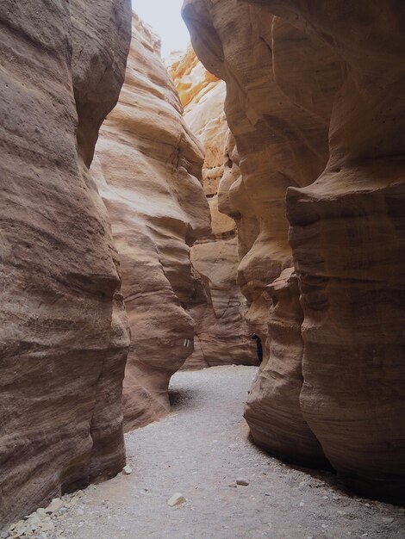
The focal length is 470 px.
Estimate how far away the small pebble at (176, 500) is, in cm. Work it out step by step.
Edges: (167, 504), (185, 497)
Actual span ≈ 18.6 cm
Apparent span = √((185 − 167)² + (504 − 497)²) = 19 px
Distance = focal length × actual span ÷ apparent span = 470 × 18.6 ÷ 19 = 460.1 cm
